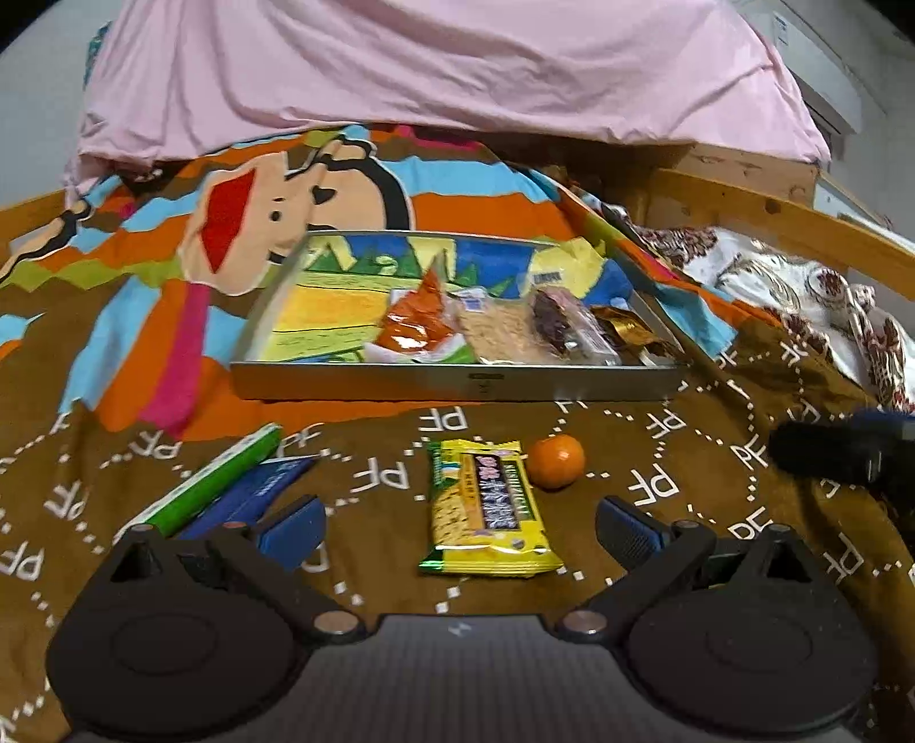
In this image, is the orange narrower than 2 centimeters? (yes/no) No.
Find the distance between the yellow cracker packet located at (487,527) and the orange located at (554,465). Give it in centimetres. Straight line: 6.4 centimeters.
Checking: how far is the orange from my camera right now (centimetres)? 22.6 centimeters from the camera.
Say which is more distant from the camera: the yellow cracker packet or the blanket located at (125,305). The blanket is further away.
